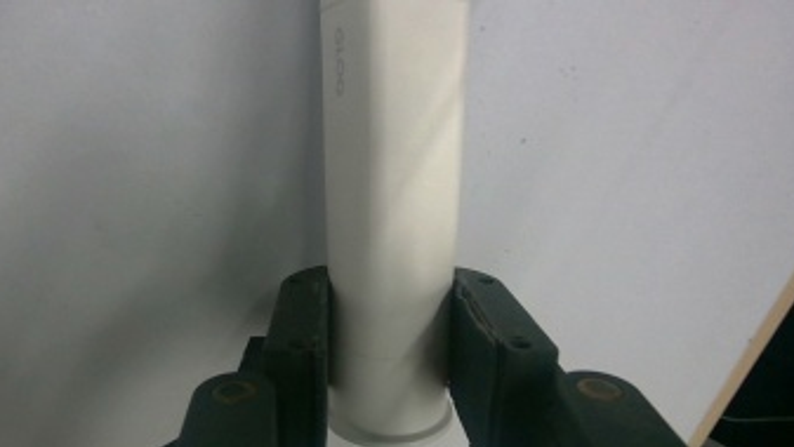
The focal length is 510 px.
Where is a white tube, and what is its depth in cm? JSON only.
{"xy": [394, 41], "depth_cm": 7.4}
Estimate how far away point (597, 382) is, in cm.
6.9
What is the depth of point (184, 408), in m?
0.109
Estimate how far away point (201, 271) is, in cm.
10.1
